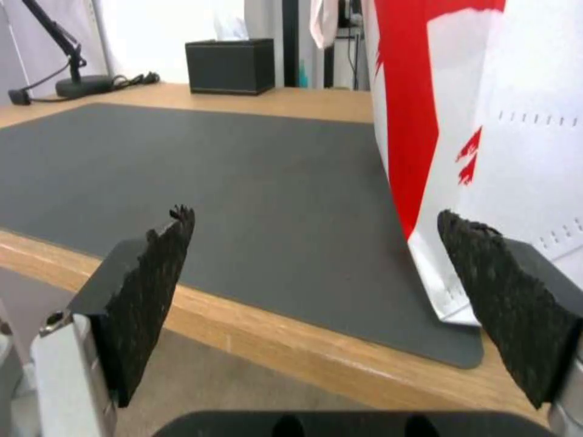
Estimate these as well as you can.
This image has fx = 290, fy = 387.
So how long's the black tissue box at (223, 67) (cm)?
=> Probably 22.8 cm.
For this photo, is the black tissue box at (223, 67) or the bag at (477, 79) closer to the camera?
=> The nearer one is the bag.
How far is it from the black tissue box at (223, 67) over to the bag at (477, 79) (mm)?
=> approx 694 mm
